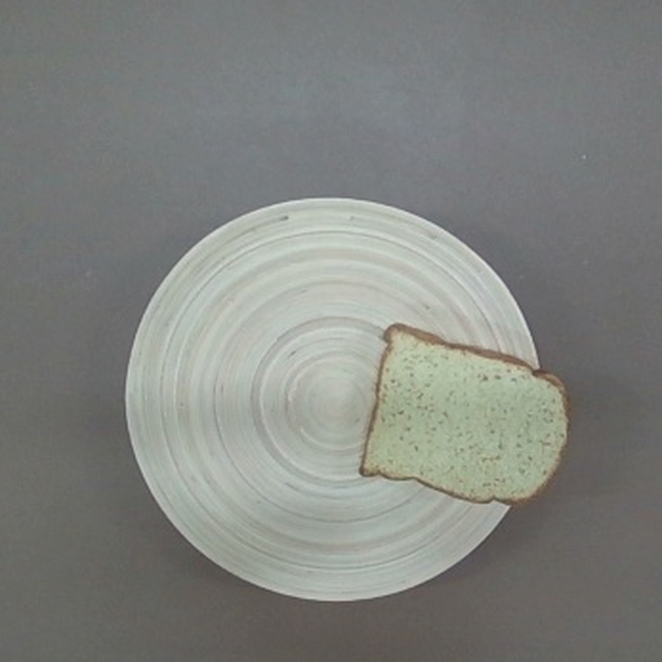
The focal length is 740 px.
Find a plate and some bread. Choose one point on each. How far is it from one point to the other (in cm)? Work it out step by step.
Plate: pixel (258, 346), depth ≈ 54.7 cm
Bread: pixel (470, 422), depth ≈ 53.3 cm
Difference in the image plane ≈ 16.5 cm
Depth difference = 54.7 - 53.3 = 1.4 cm
Straight-line distance = √(difference in the image plane² + depth difference²) = √(16.5² + 1.4²) = 16.6 cm
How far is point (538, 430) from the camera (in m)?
0.523
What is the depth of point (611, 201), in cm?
54.2
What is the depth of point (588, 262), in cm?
55.3
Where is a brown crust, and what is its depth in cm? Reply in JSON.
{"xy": [397, 327], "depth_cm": 53.4}
